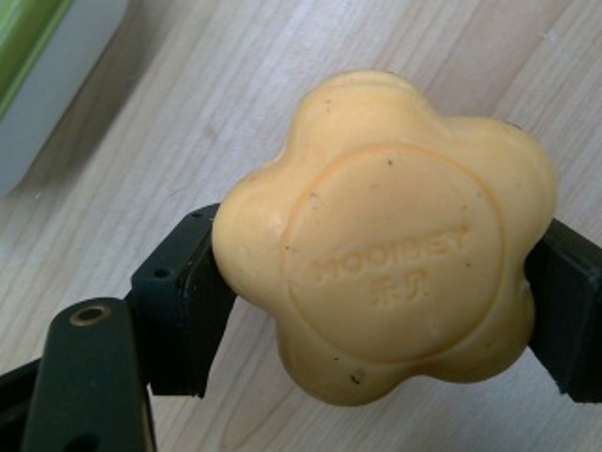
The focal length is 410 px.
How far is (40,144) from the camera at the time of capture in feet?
0.399

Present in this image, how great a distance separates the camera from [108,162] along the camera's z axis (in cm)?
13.2

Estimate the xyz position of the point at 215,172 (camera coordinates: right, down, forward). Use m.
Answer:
(-0.026, -0.017, 0.128)

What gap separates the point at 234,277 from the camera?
0.066 m

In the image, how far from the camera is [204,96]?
0.413 ft

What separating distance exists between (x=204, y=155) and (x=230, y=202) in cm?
6.6

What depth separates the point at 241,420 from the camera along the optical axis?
0.135m

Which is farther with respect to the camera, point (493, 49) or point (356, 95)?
point (493, 49)

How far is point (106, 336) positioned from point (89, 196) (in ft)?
0.280

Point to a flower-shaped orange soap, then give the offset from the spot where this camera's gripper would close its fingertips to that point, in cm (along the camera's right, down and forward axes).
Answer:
(386, 234), offset (-0.4, -0.1, -5.3)

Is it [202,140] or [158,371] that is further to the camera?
[202,140]

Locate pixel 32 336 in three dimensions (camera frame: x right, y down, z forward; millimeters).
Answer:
(-89, 37, 141)

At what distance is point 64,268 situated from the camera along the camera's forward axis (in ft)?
0.451

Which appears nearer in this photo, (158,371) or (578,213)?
(158,371)

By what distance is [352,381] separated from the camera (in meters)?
0.064

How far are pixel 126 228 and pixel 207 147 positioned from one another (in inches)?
1.46

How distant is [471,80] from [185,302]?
0.330 feet

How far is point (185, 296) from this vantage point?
0.216 feet
